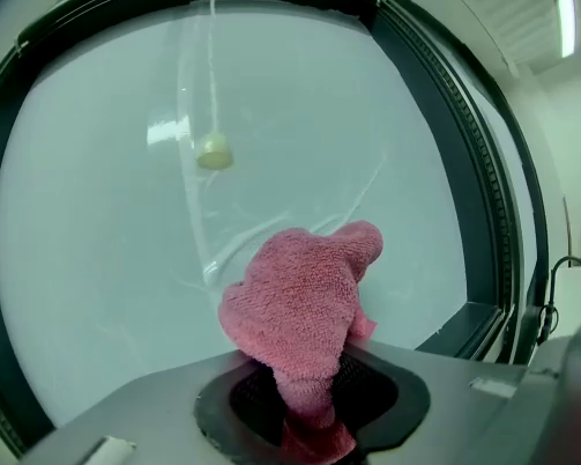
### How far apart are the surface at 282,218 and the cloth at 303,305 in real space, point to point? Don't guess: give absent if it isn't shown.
The direct distance between the surface at 282,218 and the cloth at 303,305 works out to 9.4 cm.

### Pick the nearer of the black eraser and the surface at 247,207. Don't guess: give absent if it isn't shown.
absent

